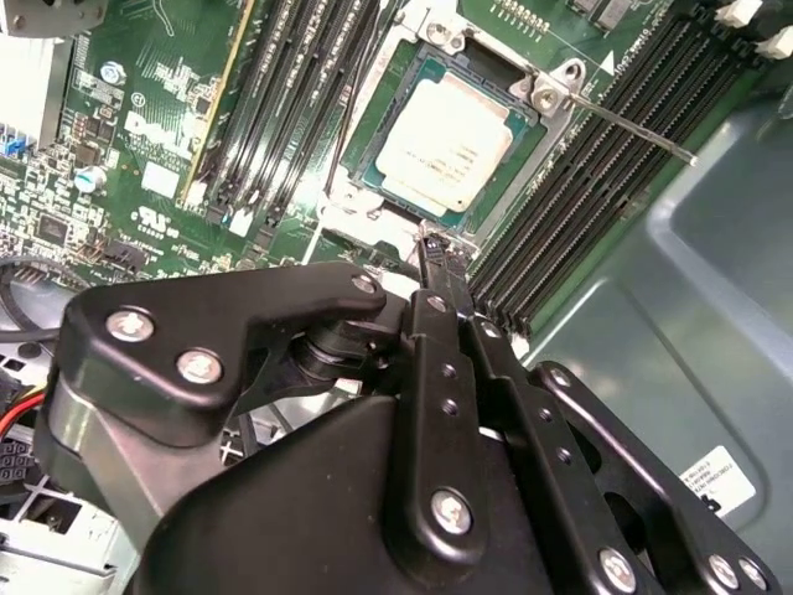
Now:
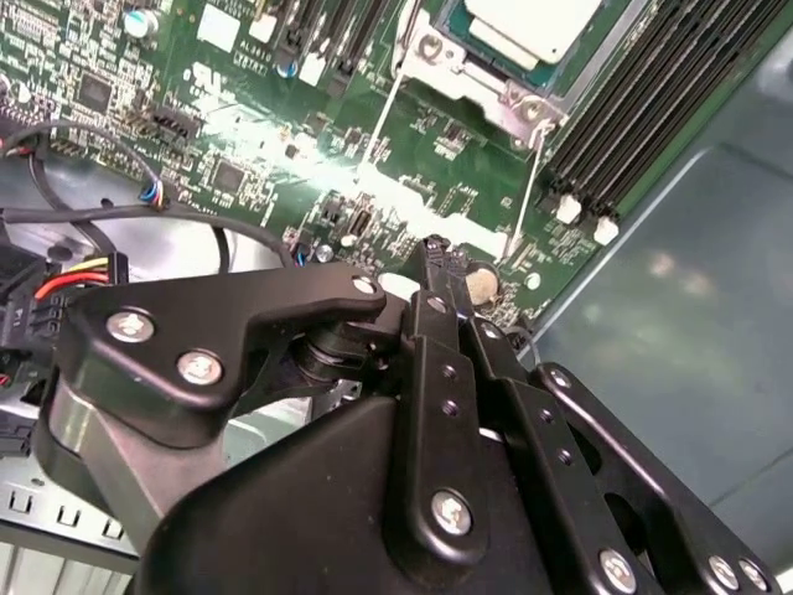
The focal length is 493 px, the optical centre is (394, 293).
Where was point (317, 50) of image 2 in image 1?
[247, 202]
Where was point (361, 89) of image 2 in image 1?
[291, 227]
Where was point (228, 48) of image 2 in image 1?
[170, 195]
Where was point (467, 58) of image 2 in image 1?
[383, 206]
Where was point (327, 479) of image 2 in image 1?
on the gripper
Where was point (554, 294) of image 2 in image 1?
hidden
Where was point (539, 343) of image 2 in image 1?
hidden
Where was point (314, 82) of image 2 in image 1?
[243, 233]
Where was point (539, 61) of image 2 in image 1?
[447, 209]
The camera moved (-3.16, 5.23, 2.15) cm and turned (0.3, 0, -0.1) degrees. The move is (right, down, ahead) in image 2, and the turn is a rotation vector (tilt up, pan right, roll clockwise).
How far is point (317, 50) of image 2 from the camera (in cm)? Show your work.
Same point in image 1: (247, 202)
Lens distortion: small
With the camera's turn undone = (247, 202) rotated by (-0.3, 0, 0.1) degrees = (247, 204)
Shift in y = 204 - 50 = 154 px
Pixels from centre = 204 - 293 = -89 px
Depth = (focal length * move down - pixels from centre * move ahead) / shift = (493 * 5.23 - (-89) * 2.15) / 154 = (2578.39 - (-191.35)) / 154 = 2769.74 / 154 = 18.0 cm
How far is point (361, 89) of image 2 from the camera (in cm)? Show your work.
Same point in image 1: (291, 227)
Lens distortion: small
With the camera's turn undone = (291, 227) rotated by (-0.3, 0, 0.1) degrees = (291, 229)
Shift in y = 229 - 89 = 140 px
Pixels from centre = 229 - 293 = -64 px
Depth = (focal length * move down - pixels from centre * move ahead) / shift = (493 * 5.23 - (-64) * 2.15) / 140 = (2578.39 - (-137.6)) / 140 = 2715.99 / 140 = 19.4 cm
